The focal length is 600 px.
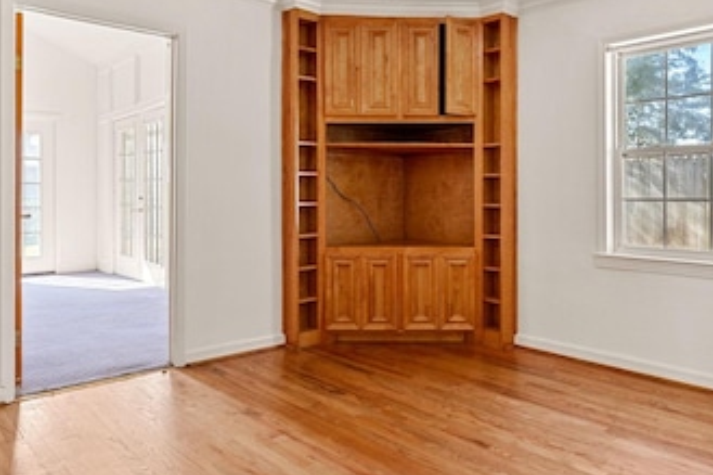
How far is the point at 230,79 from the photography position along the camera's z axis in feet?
14.0

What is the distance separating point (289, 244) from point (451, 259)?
3.97 feet

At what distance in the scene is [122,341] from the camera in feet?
15.8

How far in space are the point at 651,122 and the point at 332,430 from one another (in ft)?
8.78

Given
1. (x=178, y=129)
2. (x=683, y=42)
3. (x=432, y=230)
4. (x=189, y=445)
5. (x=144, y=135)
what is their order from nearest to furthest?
(x=189, y=445), (x=683, y=42), (x=178, y=129), (x=432, y=230), (x=144, y=135)

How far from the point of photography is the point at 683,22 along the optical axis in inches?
130

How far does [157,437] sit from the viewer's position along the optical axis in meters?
2.97

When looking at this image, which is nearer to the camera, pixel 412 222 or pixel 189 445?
pixel 189 445

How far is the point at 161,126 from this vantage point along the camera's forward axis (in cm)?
758

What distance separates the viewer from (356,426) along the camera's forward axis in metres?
3.00

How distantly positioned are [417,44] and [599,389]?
273cm

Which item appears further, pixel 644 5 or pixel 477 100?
pixel 477 100

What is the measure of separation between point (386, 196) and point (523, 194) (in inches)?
51.2

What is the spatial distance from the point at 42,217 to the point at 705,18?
847 centimetres

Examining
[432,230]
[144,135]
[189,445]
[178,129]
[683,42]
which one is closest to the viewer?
[189,445]

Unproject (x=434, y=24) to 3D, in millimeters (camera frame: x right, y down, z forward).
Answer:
(603, -1622, 4417)

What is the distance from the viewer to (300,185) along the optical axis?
15.2 feet

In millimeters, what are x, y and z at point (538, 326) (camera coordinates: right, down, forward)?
(1334, 635, 4288)

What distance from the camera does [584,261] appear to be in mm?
3976

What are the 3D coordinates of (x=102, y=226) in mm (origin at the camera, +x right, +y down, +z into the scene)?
(-3561, -198, 9077)

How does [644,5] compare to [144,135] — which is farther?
[144,135]

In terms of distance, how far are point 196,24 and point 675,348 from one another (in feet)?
12.1

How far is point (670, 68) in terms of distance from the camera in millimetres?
3504
